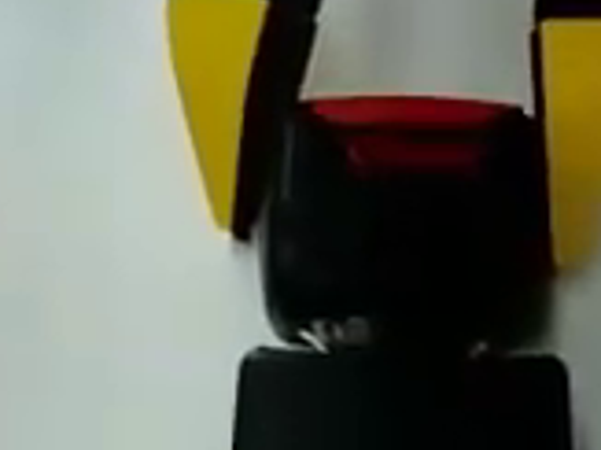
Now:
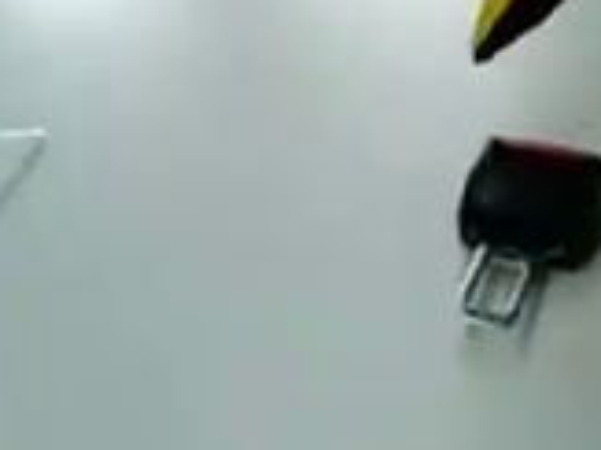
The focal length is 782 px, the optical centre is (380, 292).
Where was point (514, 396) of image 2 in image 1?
out of view
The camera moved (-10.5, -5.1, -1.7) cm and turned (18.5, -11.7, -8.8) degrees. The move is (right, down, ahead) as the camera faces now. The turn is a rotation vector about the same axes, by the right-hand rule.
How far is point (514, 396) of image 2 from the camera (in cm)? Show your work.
In image 1: out of view, so can't triangulate
Depth ≈ 23.4 cm
